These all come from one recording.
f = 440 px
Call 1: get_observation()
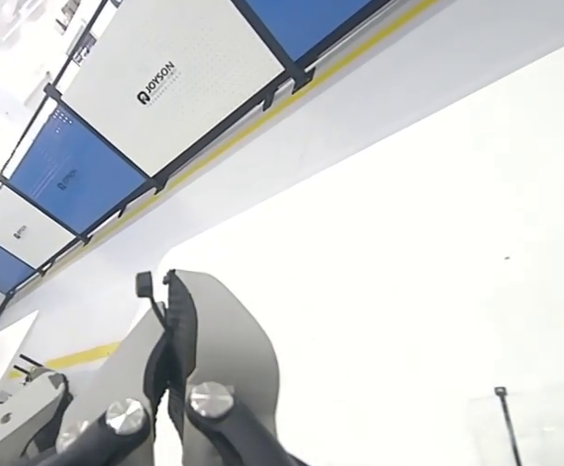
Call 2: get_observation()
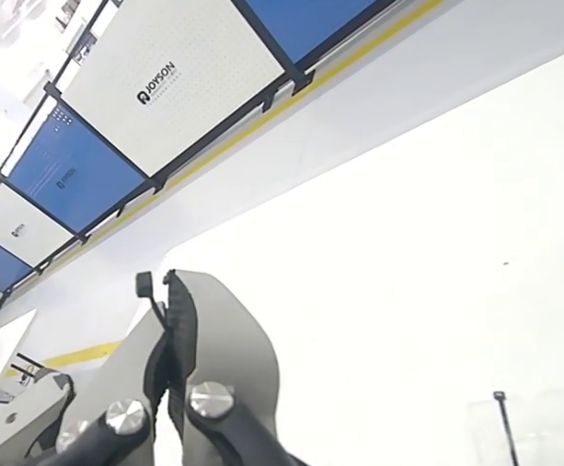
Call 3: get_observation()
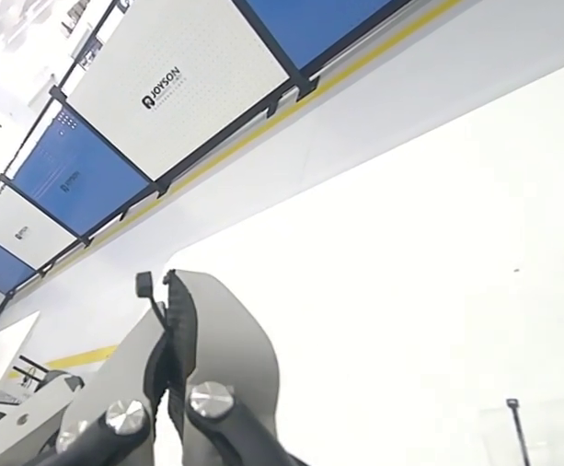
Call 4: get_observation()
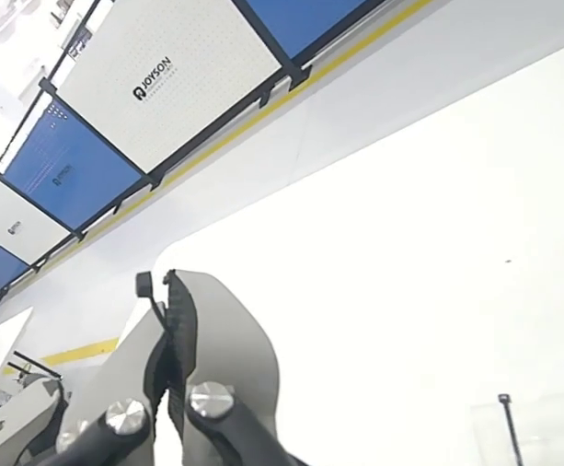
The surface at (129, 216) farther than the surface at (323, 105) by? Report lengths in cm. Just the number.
82.3
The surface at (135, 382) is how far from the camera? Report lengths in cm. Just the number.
9.2
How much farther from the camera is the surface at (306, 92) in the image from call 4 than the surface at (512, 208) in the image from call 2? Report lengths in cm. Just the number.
190.8
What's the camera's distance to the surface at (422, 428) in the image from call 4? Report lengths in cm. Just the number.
29.4
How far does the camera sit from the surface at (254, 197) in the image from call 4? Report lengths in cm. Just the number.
199.7
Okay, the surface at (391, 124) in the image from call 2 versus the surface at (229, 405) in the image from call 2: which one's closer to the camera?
surface at (229, 405) in the image from call 2
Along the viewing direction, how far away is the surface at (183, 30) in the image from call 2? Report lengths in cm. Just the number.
240.2
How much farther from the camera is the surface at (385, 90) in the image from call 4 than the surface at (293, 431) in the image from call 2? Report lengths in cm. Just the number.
153.3
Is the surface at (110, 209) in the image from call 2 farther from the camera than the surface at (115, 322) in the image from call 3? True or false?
true
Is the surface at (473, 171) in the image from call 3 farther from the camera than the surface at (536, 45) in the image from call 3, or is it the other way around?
surface at (536, 45) in the image from call 3
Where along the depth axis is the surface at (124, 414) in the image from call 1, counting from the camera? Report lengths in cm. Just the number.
7.7
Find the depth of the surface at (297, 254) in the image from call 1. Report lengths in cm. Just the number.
51.3
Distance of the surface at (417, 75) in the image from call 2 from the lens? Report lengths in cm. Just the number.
184.9
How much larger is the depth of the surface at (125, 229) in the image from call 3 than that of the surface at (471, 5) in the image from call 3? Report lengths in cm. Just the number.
102.2
